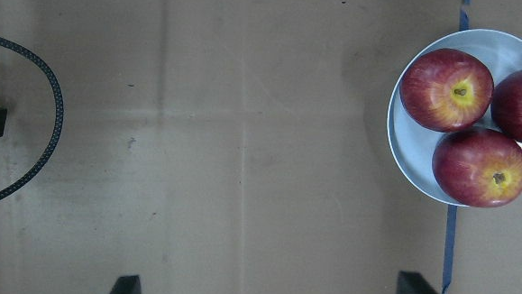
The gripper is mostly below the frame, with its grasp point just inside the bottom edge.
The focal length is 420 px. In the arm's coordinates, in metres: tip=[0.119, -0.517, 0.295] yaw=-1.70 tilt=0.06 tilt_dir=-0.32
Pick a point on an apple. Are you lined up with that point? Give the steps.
Apple: pixel (446, 87)
Where the gripper would land: (246, 174)
Offset right in the picture ≈ 0.181 m
Offset up in the picture ≈ 0.084 m
Picture right, in the arm's axes = (cos(yaw), sin(yaw)) = (cos(-1.70), sin(-1.70)) = (-0.129, -0.992)
Picture up, in the arm's axes = (-sin(yaw), cos(yaw)) = (0.992, -0.129)
Move = offset right × picture right + offset up × picture up = 0.181 × (-0.129, -0.992) + 0.084 × (0.992, -0.129) = (0.060, -0.190) m
New position = tip + move = (0.119, -0.517) + (0.060, -0.190) = (0.179, -0.707) m
Distance to move = √(0.060² + (-0.190)²) = 0.199 m
Lined up (within 0.02 m)? 0.199 ≥ 0.02, so no
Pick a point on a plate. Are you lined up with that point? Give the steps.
Plate: pixel (497, 49)
Where the gripper would land: (246, 174)
Offset right in the picture ≈ 0.263 m
Offset up in the picture ≈ 0.126 m
Picture right, in the arm's axes = (cos(yaw), sin(yaw)) = (cos(-1.70), sin(-1.70)) = (-0.129, -0.992)
Picture up, in the arm's axes = (-sin(yaw), cos(yaw)) = (0.992, -0.129)
Move = offset right × picture right + offset up × picture up = 0.263 × (-0.129, -0.992) + 0.126 × (0.992, -0.129) = (0.091, -0.277) m
New position = tip + move = (0.119, -0.517) + (0.091, -0.277) = (0.210, -0.794) m
Distance to move = √(0.091² + (-0.277)²) = 0.292 m
Lined up (within 0.02 m)? 0.292 ≥ 0.02, so no
